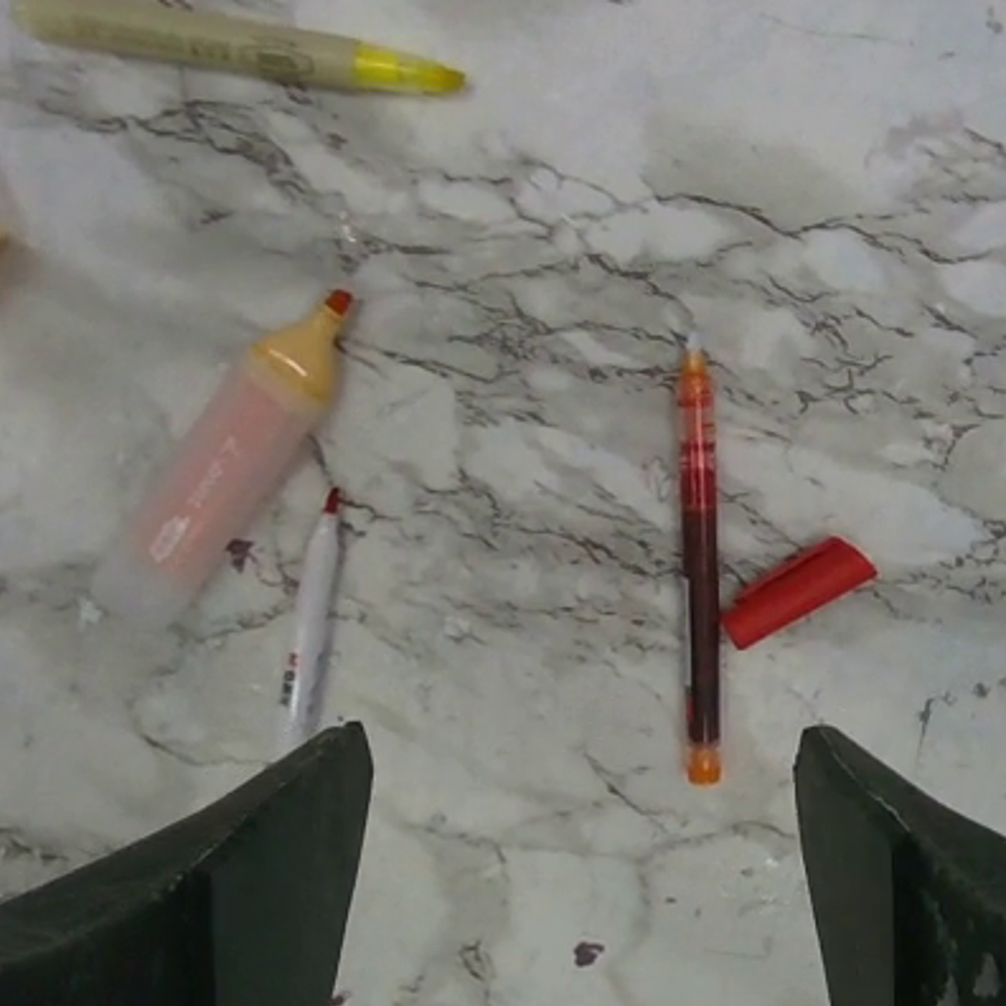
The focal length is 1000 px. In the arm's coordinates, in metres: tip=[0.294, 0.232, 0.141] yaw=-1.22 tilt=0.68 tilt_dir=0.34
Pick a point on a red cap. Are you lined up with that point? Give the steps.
Red cap: pixel (829, 570)
Going straight down, the gripper lands at: (596, 602)
Gap right in the image ≈ 0.061 m
Gap up in the image ≈ 0.010 m
Image right, in the arm's axes = (cos(yaw), sin(yaw)) = (cos(-1.22), sin(-1.22)) = (0.344, -0.939)
Image up, in the arm's axes = (-sin(yaw), cos(yaw)) = (0.939, 0.344)
Move = gap right × image right + gap up × image up = 0.061 × (0.344, -0.939) + 0.010 × (0.939, 0.344) = (0.030, -0.054) m
Goal = tip + move = (0.294, 0.232) + (0.030, -0.054) = (0.324, 0.178) m
Distance to move = √(0.030² + (-0.054)²) = 0.062 m
Lined up (within 0.02 m)? 0.062 ≥ 0.02, so no
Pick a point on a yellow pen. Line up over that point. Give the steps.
Yellow pen: pixel (372, 62)
Going straight down, the gripper lands at: (596, 602)
Gap right in the image ≈ -0.051 m
Gap up in the image ≈ 0.134 m
Image right, in the arm's axes = (cos(yaw), sin(yaw)) = (cos(-1.22), sin(-1.22)) = (0.344, -0.939)
Image up, in the arm's axes = (-sin(yaw), cos(yaw)) = (0.939, 0.344)
Move = gap right × image right + gap up × image up = -0.051 × (0.344, -0.939) + 0.134 × (0.939, 0.344) = (0.108, 0.094) m
Goal = tip + move = (0.294, 0.232) + (0.108, 0.094) = (0.402, 0.326) m
Distance to move = √(0.108² + 0.094²) = 0.143 m
Already lined up (within 0.02 m)? 0.143 ≥ 0.02, so no
